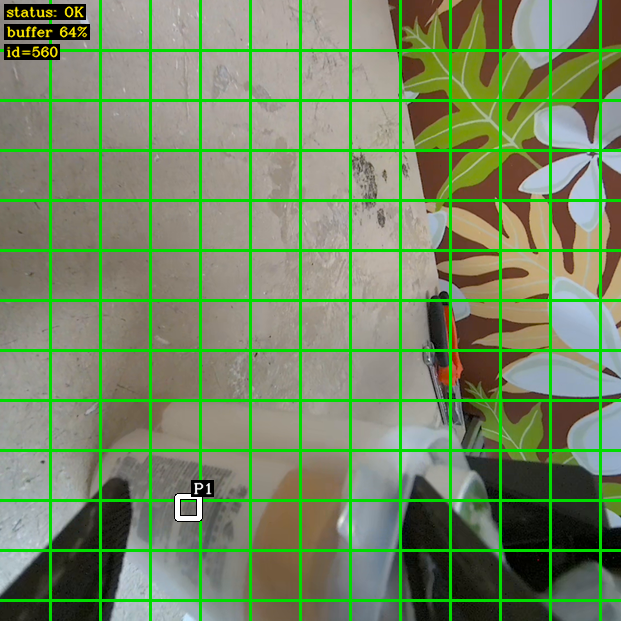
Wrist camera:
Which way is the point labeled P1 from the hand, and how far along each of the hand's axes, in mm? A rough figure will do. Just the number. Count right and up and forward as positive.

(-26, -28, 17)

